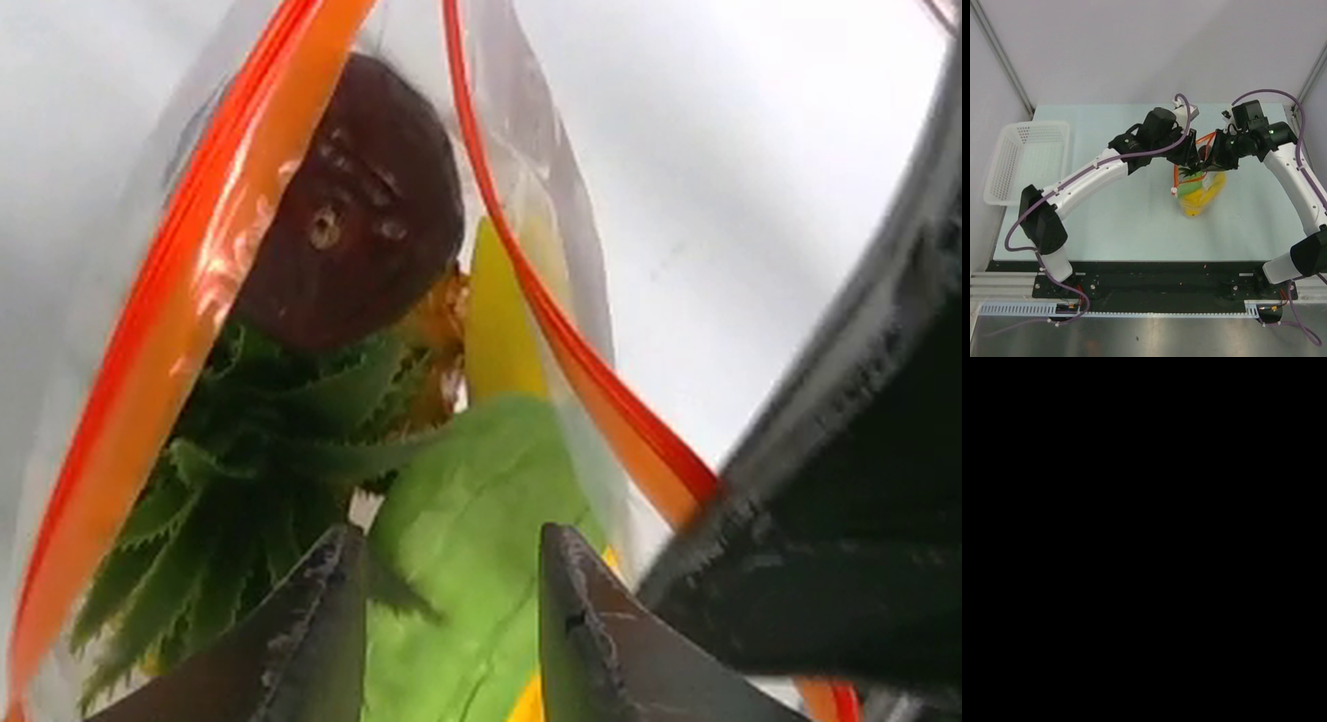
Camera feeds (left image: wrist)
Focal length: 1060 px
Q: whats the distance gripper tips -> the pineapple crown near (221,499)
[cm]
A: Around 6.1 centimeters.
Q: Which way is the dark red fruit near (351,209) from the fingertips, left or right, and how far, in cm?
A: 1.3 centimeters left.
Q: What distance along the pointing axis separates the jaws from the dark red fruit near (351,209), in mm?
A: Around 46 millimeters.
